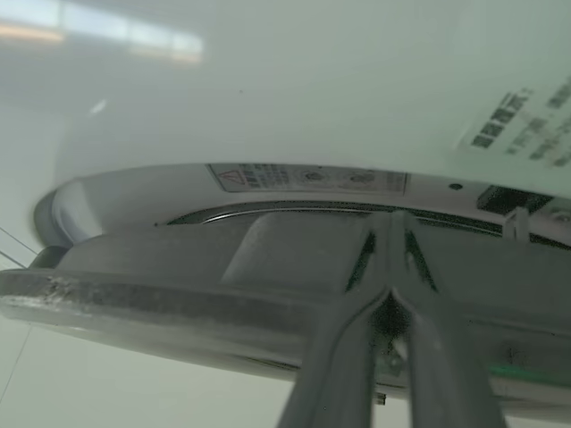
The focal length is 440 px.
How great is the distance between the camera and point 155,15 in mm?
91

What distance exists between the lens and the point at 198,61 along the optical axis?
10.0 cm

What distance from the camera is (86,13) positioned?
0.312 feet

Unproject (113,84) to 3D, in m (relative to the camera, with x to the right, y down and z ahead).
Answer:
(-0.041, -0.031, 0.116)

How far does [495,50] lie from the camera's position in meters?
0.074

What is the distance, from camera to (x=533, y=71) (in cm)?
7.6

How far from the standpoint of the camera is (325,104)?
100 mm

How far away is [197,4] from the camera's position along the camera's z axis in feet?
0.279

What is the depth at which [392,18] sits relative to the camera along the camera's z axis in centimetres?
7.3

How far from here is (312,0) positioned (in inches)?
3.01
